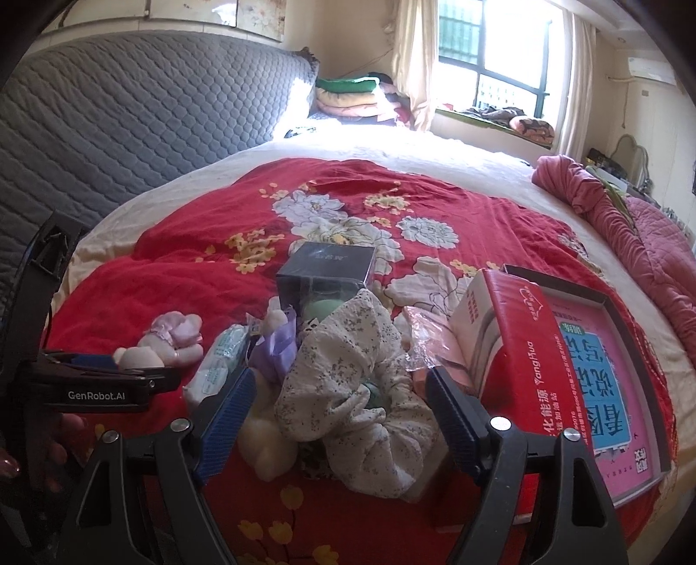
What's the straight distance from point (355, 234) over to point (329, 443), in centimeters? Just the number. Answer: 31.9
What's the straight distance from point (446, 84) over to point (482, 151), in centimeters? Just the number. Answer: 204.8
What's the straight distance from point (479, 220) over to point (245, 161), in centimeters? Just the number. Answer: 68.0
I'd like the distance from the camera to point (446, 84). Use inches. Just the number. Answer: 92.8
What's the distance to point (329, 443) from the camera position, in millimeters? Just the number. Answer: 118
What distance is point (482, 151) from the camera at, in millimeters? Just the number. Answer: 1342
